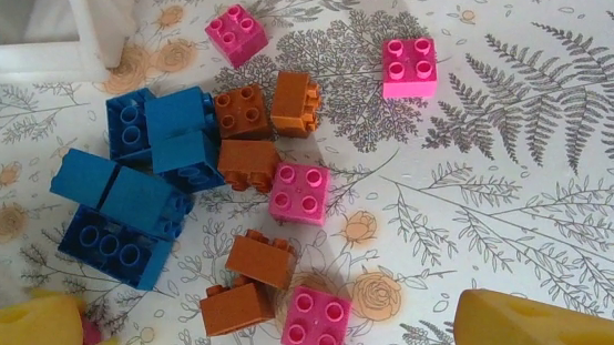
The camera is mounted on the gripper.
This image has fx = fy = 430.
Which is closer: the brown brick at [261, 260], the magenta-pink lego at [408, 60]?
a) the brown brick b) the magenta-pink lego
a) the brown brick
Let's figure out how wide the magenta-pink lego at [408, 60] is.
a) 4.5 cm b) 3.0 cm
b) 3.0 cm
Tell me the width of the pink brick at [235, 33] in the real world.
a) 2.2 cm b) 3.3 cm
b) 3.3 cm
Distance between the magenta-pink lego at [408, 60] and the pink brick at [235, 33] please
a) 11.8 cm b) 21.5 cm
a) 11.8 cm
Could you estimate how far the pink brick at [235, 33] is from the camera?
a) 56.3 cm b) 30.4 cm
b) 30.4 cm
